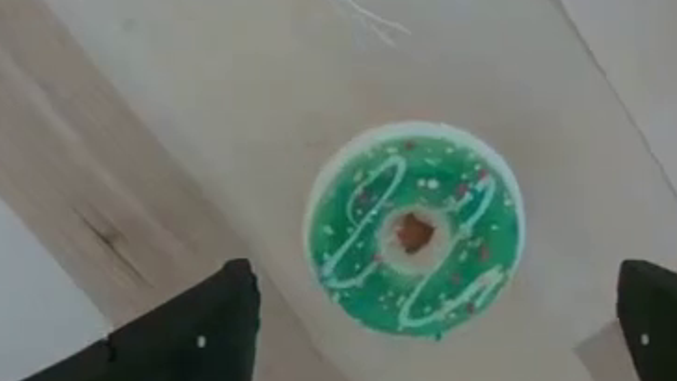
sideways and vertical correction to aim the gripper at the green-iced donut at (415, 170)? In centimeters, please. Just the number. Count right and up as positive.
-0.4, +1.5
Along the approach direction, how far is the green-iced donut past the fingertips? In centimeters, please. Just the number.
1.9
